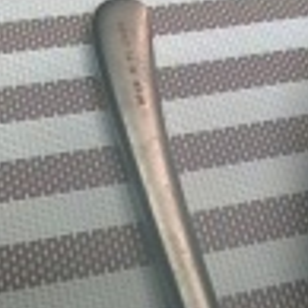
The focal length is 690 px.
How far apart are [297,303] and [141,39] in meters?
0.08

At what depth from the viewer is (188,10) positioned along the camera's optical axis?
21.5 centimetres

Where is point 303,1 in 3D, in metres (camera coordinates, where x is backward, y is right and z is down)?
(-0.225, 0.048, -0.050)

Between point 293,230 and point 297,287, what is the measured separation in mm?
15

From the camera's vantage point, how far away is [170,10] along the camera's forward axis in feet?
0.70

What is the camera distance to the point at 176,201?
0.18 meters

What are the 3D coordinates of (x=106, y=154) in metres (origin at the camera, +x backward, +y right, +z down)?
(-0.187, -0.013, 0.000)

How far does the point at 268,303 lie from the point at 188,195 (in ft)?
0.11

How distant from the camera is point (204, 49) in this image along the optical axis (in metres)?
0.21

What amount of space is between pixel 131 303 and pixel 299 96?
0.08 meters

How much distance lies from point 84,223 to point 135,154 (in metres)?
0.02

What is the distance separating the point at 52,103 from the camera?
7.52 inches

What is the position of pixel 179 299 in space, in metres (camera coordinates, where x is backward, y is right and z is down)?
(-0.171, 0.006, 0.035)

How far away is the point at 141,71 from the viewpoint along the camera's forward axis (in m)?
0.20

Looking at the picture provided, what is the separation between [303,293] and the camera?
178 mm

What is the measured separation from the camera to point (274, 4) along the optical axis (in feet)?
0.73

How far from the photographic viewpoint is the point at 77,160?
18.4 cm
